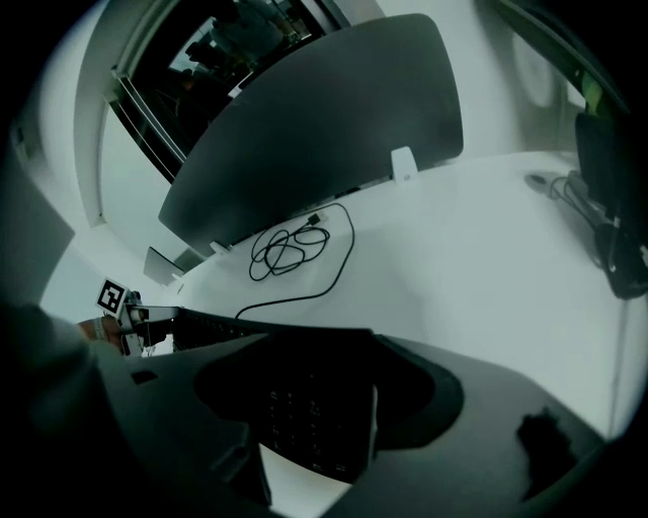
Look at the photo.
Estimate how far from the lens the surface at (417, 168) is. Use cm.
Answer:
Around 22.8 centimeters.
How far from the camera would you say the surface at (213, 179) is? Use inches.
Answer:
Around 10.3 inches.
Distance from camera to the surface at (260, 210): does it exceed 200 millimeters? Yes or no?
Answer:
Yes.
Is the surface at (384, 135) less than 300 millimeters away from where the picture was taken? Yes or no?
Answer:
Yes.
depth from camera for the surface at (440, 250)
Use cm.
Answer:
Around 14.3 centimeters.
